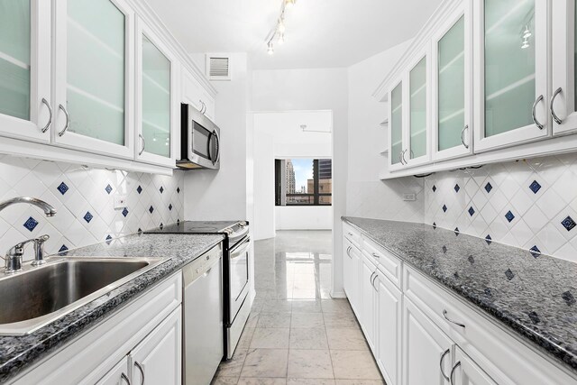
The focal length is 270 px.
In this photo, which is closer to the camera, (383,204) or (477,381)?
(477,381)

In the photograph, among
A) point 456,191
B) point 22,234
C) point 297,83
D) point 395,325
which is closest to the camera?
point 22,234

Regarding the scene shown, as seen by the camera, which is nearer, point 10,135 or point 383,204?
point 10,135

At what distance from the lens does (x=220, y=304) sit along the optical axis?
179cm

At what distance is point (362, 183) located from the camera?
2984mm

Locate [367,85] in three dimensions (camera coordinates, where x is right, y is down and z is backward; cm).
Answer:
(87, -118, -300)

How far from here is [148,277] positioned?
0.93m

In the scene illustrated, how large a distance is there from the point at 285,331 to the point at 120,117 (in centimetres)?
199

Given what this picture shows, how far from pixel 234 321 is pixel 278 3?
2413 millimetres

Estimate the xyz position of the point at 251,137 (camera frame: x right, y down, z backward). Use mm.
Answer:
(-416, -611, -3016)

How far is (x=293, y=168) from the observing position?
840 centimetres

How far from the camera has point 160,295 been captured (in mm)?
1046

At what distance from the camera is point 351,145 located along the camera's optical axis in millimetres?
3053

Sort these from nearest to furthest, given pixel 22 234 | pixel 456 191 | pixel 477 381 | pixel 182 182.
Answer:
pixel 477 381
pixel 22 234
pixel 456 191
pixel 182 182

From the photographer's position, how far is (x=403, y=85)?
2.17m

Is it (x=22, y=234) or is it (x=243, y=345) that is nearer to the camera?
(x=22, y=234)

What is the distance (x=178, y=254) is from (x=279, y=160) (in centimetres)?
694

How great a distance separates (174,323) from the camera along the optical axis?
1168 mm

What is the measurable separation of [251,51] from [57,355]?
2833 millimetres

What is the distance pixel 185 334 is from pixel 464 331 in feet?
3.73

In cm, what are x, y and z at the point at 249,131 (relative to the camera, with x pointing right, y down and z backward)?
(-42, -66, -290)

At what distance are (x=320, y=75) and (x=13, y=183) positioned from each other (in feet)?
9.29

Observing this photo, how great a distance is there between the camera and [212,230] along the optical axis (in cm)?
202
